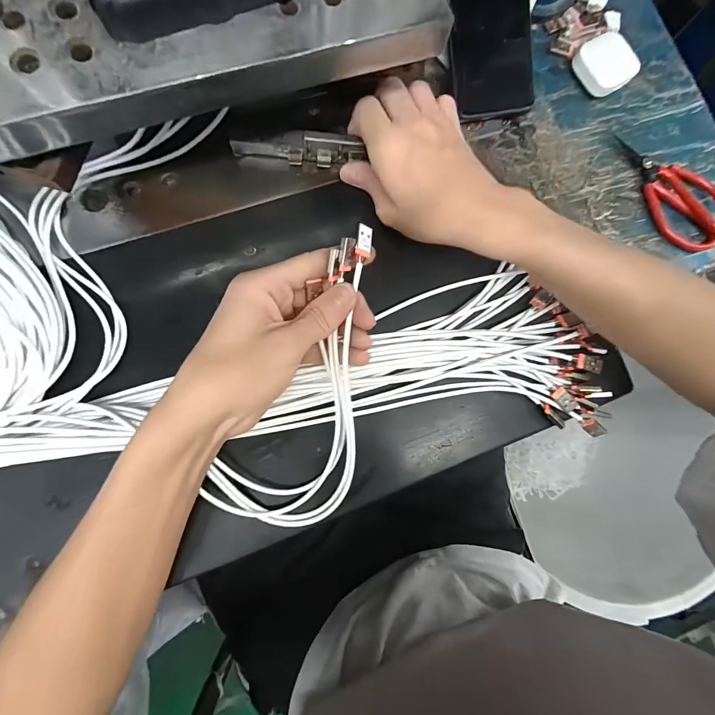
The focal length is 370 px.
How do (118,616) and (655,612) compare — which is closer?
(118,616)

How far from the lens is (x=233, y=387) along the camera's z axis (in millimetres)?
200

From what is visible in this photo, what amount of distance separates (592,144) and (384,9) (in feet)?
0.799

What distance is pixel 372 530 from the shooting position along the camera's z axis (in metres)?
0.525

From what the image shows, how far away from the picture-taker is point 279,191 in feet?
1.004

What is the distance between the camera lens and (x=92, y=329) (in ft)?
0.886

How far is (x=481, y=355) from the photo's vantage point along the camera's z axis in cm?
28.9

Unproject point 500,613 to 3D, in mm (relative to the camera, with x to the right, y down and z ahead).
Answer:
(147, 263, 392)

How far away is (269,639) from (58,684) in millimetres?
327

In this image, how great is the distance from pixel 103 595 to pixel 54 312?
7.34 inches

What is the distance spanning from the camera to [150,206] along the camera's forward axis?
29.6 centimetres

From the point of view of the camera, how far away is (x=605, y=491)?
2.970 ft

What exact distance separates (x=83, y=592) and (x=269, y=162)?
31.9cm

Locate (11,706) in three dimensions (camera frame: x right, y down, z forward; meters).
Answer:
(-0.181, 0.182, 0.202)

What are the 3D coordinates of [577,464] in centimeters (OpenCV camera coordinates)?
(57.4, 27.6, 97.4)

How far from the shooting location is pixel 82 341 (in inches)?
10.45

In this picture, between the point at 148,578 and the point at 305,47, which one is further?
the point at 148,578

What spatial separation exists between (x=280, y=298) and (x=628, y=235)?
0.321 m

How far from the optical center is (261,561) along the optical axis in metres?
0.512

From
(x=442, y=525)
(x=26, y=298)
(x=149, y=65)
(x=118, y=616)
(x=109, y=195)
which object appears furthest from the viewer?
(x=442, y=525)

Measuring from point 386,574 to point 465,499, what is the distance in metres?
0.151

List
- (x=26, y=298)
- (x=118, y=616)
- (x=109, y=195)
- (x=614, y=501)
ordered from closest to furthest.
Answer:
(x=118, y=616) < (x=26, y=298) < (x=109, y=195) < (x=614, y=501)

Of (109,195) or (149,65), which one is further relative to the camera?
(109,195)
